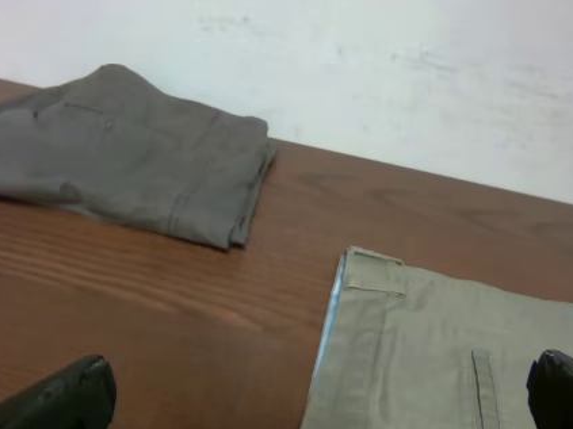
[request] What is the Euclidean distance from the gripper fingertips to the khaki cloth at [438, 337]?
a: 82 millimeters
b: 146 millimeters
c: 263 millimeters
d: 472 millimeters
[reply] c
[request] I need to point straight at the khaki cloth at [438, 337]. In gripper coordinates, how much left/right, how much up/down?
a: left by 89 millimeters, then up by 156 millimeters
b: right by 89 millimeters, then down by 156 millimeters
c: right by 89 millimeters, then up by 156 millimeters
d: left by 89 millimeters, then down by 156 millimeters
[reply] b
